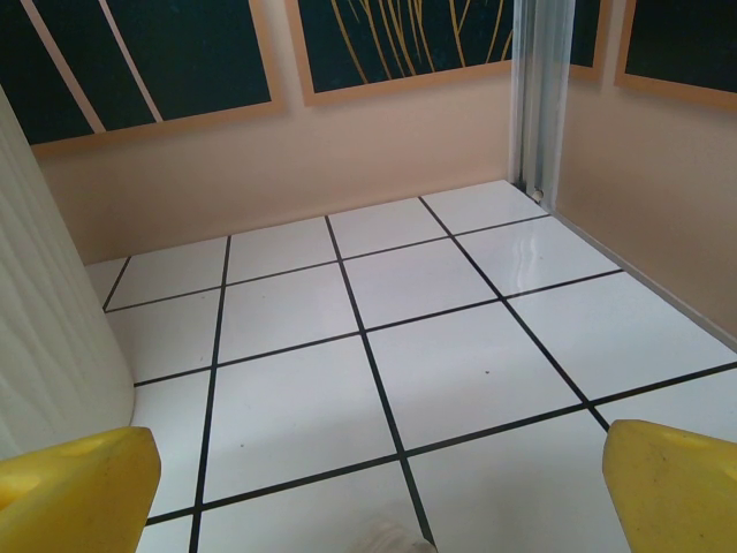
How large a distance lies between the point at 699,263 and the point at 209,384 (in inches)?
14.04

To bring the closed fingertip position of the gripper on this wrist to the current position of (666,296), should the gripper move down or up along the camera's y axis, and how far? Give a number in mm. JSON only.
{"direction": "up", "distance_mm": 24}

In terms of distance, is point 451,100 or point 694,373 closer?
point 694,373

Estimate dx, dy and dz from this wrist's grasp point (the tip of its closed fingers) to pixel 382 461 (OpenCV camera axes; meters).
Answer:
(0.005, 0.053, 0.128)

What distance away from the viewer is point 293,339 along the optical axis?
0.309 m

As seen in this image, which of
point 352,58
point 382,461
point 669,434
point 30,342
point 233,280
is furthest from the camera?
point 352,58

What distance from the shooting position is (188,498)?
0.217 meters

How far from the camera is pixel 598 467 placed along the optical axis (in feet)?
0.669

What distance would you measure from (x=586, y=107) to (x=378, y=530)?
412 mm

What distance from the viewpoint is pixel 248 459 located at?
23.2 centimetres

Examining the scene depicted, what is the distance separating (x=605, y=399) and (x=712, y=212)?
0.598ft

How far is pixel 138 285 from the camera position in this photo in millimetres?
400

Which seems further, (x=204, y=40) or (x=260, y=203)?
(x=260, y=203)

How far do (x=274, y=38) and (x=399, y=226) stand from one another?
0.682ft

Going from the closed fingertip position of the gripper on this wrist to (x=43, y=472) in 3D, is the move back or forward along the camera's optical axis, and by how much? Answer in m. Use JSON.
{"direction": "back", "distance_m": 0.022}

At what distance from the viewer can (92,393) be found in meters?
0.226

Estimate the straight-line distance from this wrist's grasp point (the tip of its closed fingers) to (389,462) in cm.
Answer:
13.8

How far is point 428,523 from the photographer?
0.193 meters

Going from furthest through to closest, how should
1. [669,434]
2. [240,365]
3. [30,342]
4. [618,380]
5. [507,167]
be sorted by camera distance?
1. [507,167]
2. [240,365]
3. [618,380]
4. [30,342]
5. [669,434]

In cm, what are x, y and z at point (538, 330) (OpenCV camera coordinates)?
(10.7, 3.1, 28.5)

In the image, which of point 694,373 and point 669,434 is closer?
point 669,434

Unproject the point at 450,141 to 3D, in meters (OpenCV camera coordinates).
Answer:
(0.091, -0.154, 0.500)

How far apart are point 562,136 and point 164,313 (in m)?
0.419

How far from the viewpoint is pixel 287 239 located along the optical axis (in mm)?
436

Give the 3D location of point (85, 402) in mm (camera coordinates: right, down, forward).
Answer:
(-138, 59, 220)

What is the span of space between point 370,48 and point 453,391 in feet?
1.127

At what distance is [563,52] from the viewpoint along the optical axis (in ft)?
1.426
